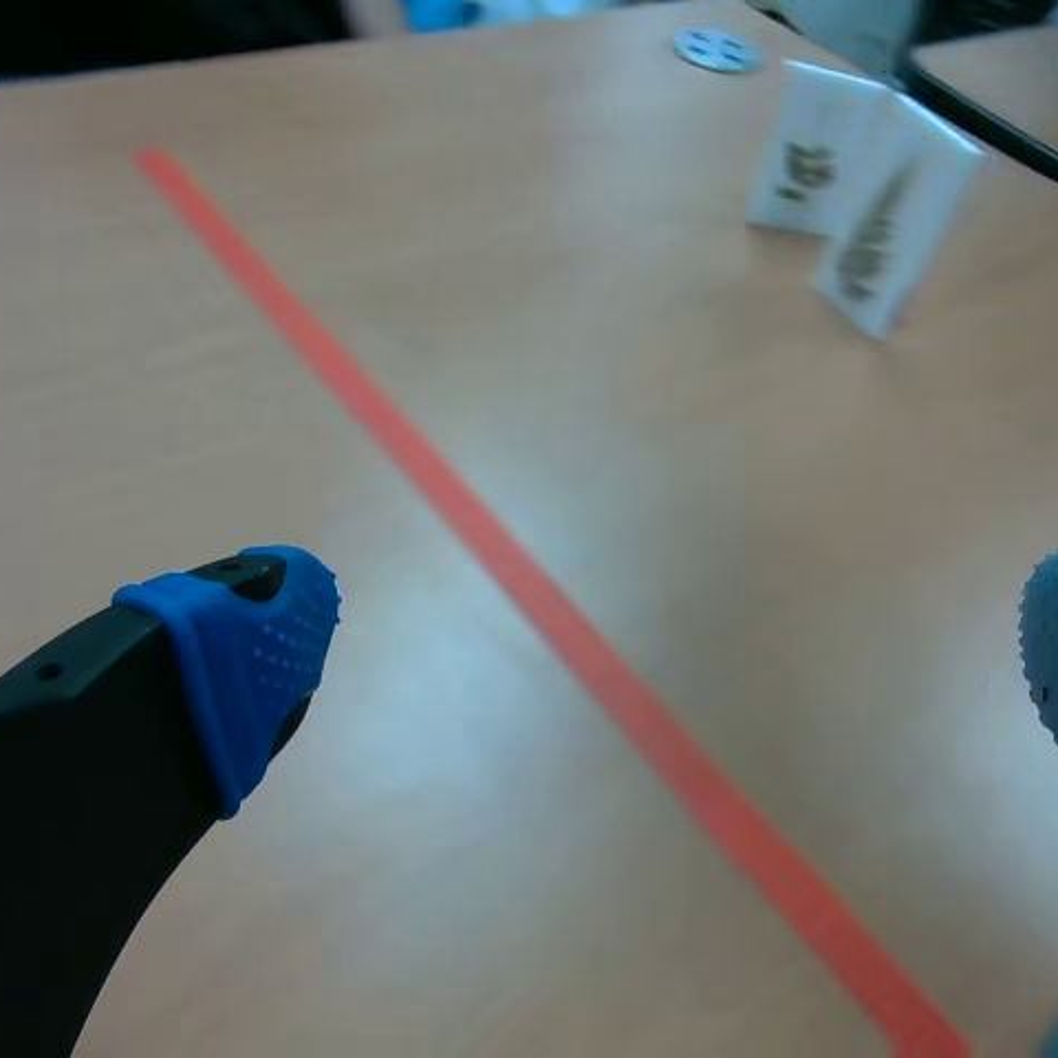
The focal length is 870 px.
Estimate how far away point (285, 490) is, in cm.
33.4
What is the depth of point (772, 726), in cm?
31.1
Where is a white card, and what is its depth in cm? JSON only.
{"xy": [880, 252], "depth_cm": 43.4}
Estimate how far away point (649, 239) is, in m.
0.47
